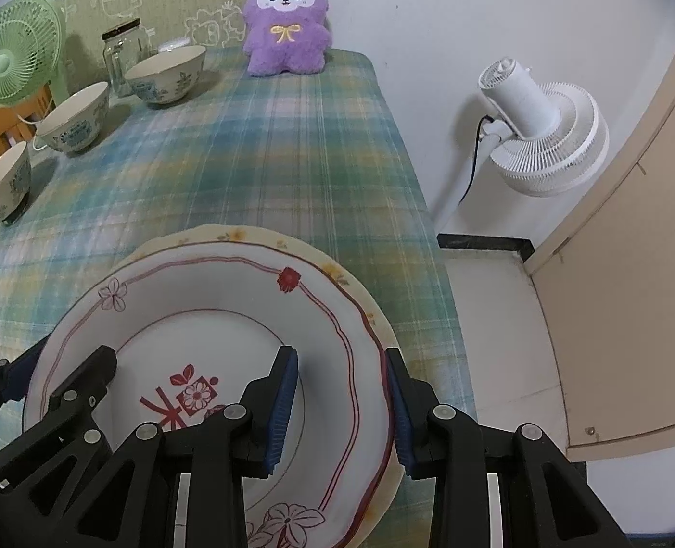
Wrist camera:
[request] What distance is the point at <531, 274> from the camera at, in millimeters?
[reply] about 1099 millimeters
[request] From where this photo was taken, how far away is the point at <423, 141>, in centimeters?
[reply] about 68 centimeters
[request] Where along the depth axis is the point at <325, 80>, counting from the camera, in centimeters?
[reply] about 37 centimeters
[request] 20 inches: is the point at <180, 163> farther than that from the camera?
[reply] no
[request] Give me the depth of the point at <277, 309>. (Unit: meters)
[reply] about 0.14 meters
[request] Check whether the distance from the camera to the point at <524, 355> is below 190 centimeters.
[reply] yes
